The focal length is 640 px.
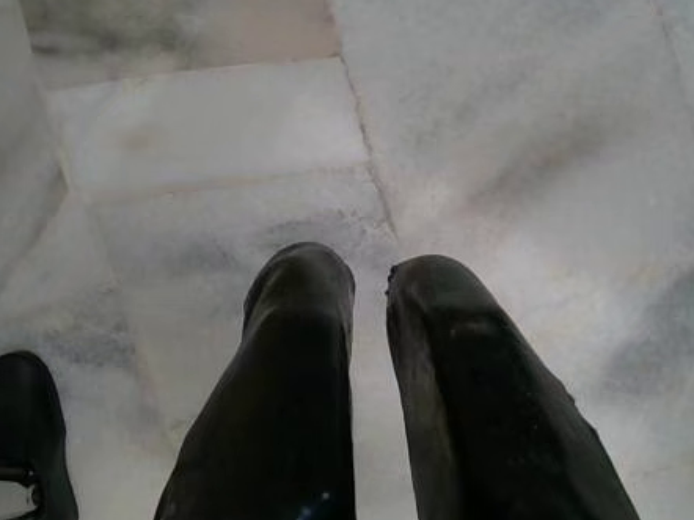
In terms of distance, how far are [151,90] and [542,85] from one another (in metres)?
0.398

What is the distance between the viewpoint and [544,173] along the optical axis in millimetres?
634

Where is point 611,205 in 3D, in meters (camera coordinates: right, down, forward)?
(0.265, -0.055, 0.633)

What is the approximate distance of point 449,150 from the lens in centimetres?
63.6

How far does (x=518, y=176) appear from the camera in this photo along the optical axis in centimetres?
63.5

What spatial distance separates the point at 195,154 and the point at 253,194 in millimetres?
73

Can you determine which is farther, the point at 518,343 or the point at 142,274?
the point at 142,274

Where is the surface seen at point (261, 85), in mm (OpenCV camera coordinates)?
(-88, -178, 642)

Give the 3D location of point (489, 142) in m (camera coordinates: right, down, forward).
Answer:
(0.143, -0.119, 0.634)

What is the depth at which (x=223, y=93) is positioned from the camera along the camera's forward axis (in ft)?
2.114

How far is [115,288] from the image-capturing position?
25.62 inches

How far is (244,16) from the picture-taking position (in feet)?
2.102

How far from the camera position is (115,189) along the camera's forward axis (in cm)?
65.2

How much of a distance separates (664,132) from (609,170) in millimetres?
66

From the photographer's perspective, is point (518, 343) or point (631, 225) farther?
point (631, 225)

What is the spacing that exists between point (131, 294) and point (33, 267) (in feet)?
0.347

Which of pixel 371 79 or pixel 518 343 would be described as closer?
pixel 518 343

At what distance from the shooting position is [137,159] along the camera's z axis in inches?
25.61

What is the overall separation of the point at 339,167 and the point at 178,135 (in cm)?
17.0

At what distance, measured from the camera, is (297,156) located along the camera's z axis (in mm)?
643

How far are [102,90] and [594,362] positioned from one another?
0.573 meters
